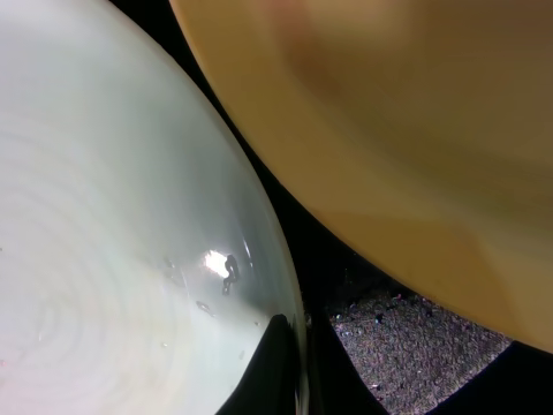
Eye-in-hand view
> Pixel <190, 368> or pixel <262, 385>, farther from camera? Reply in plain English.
Of the pair pixel <190, 368> and pixel <262, 385>, the one farther out is pixel <190, 368>.
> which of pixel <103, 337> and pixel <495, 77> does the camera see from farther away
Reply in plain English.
Of pixel <103, 337> and pixel <495, 77>, the one sitting further away is pixel <103, 337>.
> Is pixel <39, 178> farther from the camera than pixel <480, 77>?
Yes.
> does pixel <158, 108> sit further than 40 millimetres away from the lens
Yes.
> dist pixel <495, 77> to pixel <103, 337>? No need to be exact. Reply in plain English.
The estimated distance from pixel <103, 337> to pixel <495, 77> is 119 millimetres.
